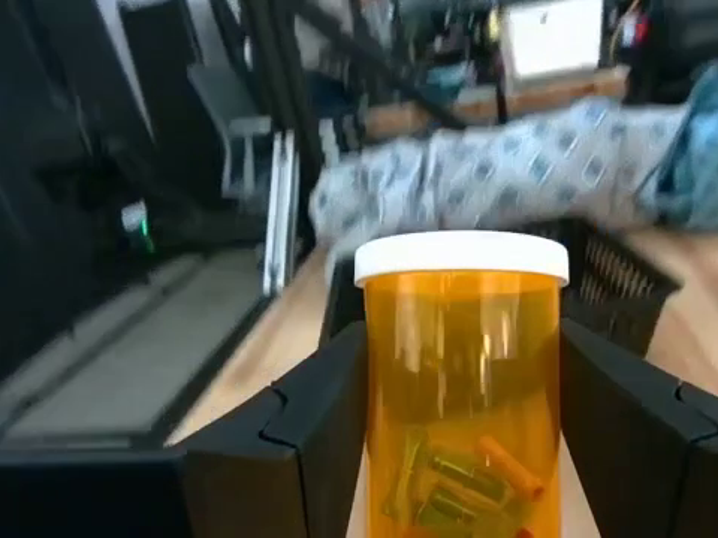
### Side offset from my fingertips to the black tray at pixel 600,286? I need it in cm. Format: JSON Count right as positive.
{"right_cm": 8.9}

### Gripper needs to go left or right to reach the blue cloth at pixel 697,193? Format: JSON
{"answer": "right"}

### What distance is the blue cloth at pixel 697,193 from the camera at? I need it in cm. Format: JSON
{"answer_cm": 34.2}

### remaining TCP advance to the black tray at pixel 600,286? I need it in cm. Format: JSON
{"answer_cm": 15.5}

